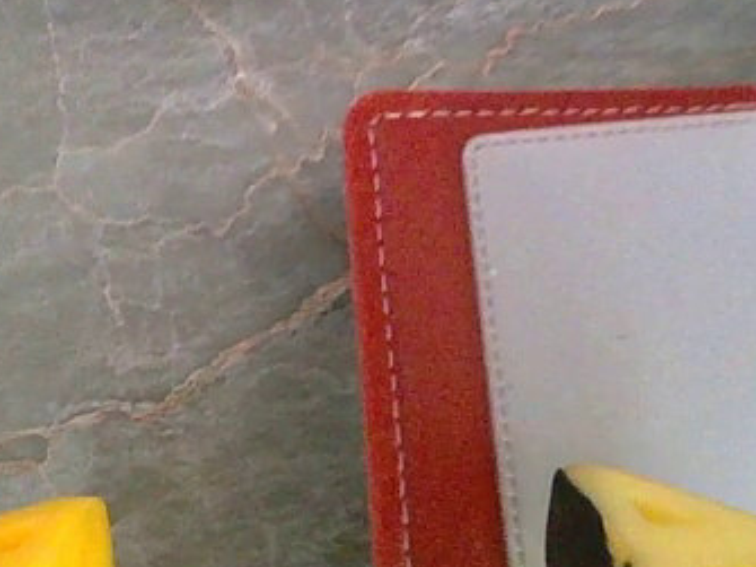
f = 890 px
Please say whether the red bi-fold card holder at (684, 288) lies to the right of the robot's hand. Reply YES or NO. YES
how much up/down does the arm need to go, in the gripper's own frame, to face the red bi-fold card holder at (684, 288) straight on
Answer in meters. up by 0.012 meters
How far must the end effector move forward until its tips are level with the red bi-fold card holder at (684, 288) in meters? 0.027 meters
